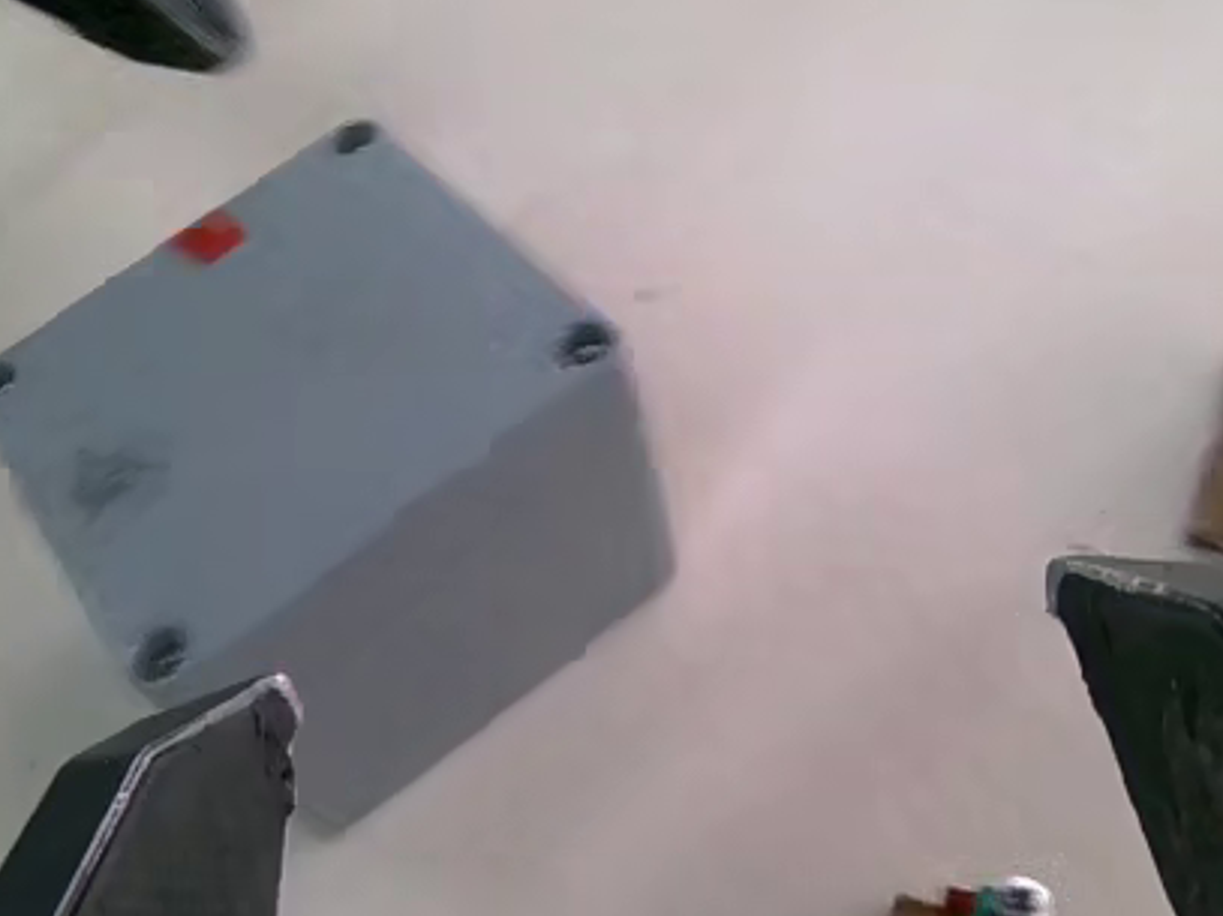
the lid, width
I need it in cm. Leave out the unit.
7.3
Can you tell how far the lid is from the camera, in cm? Leave out the unit.
15.6
